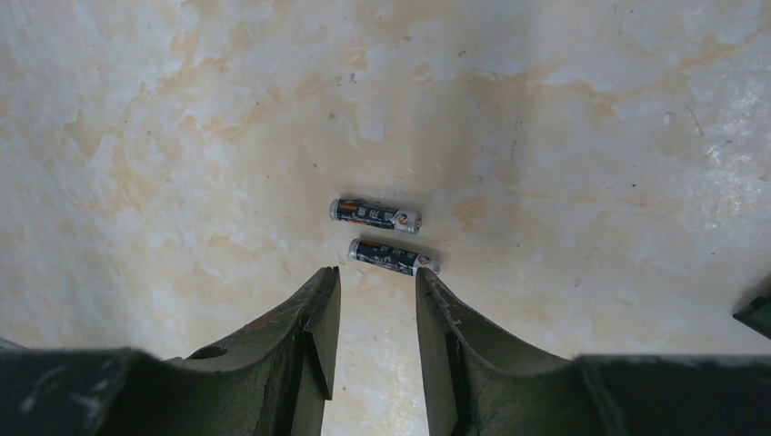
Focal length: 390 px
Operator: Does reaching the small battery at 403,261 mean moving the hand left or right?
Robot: right
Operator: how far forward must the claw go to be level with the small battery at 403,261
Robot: 0.018 m
